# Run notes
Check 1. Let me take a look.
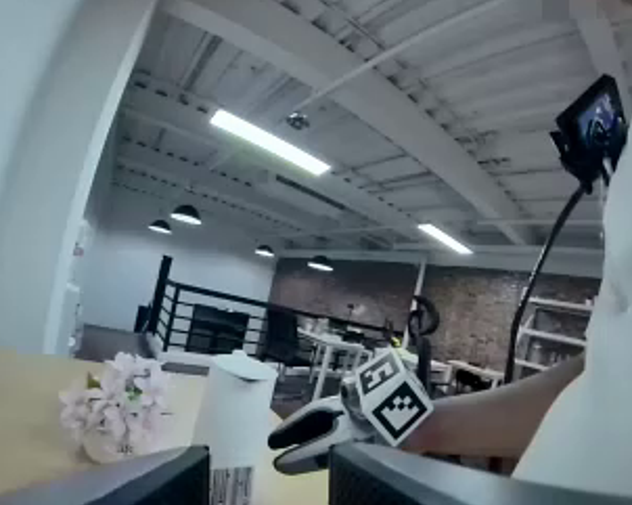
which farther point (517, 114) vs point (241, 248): point (241, 248)
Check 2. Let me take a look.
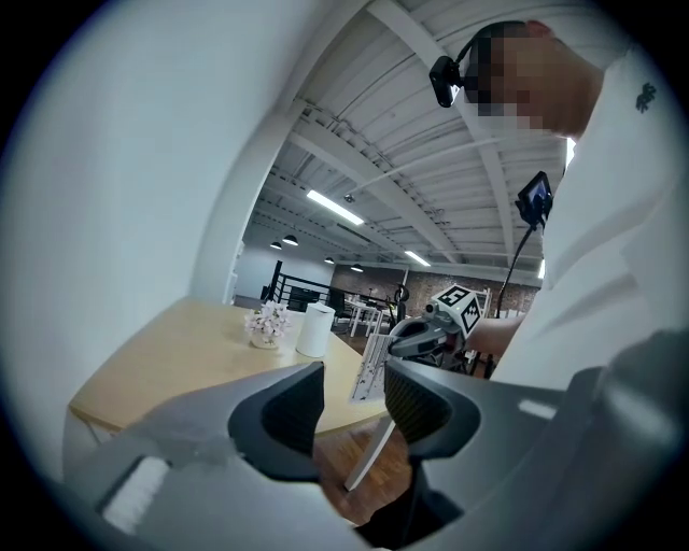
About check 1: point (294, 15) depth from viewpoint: 1.88 meters
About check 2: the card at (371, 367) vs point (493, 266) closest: the card at (371, 367)
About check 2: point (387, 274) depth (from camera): 4.74 meters
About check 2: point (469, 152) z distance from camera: 1.46 meters
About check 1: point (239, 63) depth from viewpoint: 2.45 meters
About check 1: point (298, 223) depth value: 4.81 meters
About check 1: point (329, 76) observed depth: 2.05 meters
